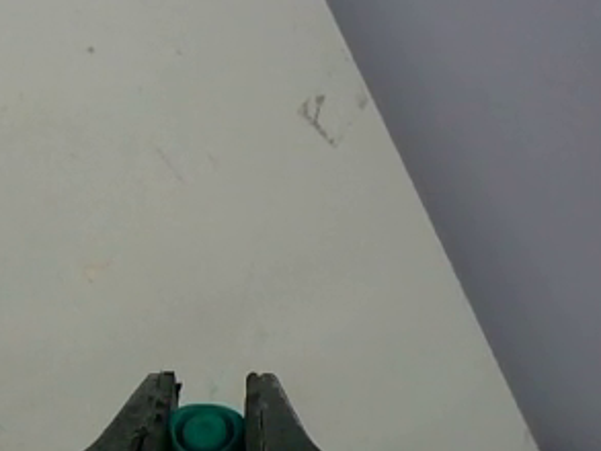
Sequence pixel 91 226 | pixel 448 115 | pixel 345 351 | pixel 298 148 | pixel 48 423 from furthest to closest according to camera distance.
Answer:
1. pixel 448 115
2. pixel 298 148
3. pixel 345 351
4. pixel 91 226
5. pixel 48 423

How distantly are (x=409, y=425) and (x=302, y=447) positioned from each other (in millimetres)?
503

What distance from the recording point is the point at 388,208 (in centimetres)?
67.8

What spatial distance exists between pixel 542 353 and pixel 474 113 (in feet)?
0.735

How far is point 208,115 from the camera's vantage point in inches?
22.38

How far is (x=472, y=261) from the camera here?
0.752m

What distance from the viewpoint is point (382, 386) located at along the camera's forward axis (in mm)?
584

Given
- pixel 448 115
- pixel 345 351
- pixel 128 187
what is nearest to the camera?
pixel 128 187

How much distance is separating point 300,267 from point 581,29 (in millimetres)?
307

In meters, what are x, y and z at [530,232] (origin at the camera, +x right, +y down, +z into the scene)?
(0.202, 0.007, 0.714)

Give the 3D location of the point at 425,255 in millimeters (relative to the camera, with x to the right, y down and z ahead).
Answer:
(106, 26, 689)

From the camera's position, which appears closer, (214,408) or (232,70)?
(214,408)

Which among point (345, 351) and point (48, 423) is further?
point (345, 351)

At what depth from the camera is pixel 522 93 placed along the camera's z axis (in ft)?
2.289

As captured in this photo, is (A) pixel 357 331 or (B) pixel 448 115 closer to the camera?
(A) pixel 357 331

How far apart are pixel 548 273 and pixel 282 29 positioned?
0.313 meters

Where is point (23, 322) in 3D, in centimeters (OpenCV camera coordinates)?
(-14.5, 5.1, 41.0)

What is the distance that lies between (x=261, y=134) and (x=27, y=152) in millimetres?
198

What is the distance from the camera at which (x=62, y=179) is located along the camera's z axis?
18.18 inches

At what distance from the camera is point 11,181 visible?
43.7cm

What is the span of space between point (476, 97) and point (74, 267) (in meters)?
0.421

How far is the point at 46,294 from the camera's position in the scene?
1.394 ft

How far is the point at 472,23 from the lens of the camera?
71.3 cm
